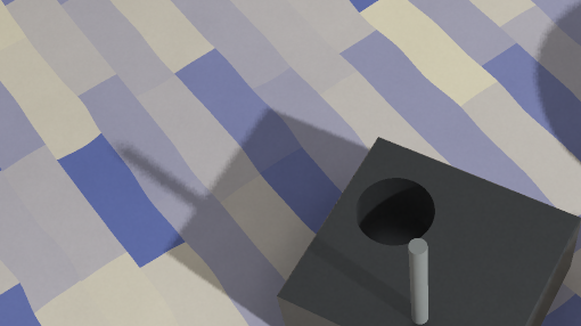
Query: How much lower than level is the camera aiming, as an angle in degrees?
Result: 54
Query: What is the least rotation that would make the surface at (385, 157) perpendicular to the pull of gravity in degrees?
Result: 0
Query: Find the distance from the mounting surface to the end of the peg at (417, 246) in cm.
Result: 3.7
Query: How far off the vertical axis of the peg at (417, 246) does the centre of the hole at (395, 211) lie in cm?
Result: 3.4
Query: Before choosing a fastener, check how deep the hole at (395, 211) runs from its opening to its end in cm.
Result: 2.0
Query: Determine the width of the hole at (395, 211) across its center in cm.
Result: 2.2
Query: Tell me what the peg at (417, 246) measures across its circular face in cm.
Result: 0.4
